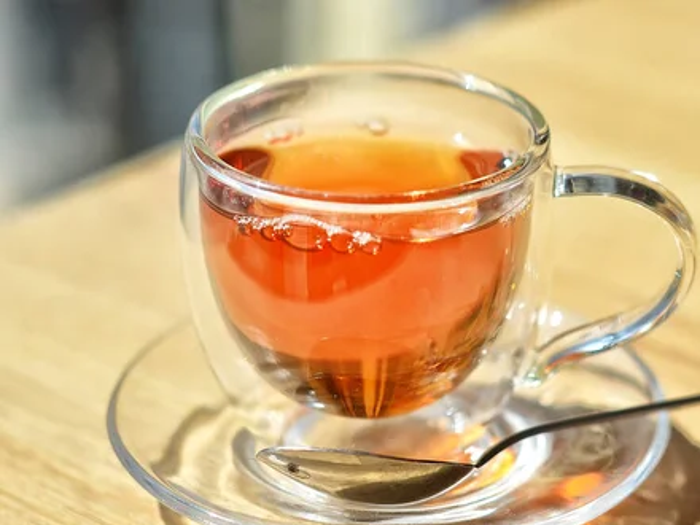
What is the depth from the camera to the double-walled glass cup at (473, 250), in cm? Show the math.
Edges: (183, 256), (696, 256)
True span parallel to the image plane: about 12.5 cm
Apparent span = 696 - 183 = 513 px
Focal length: about 2420 px
Depth = focal length * true span / apparent span = 2420 * 12.5 / 513 = 59.0 cm
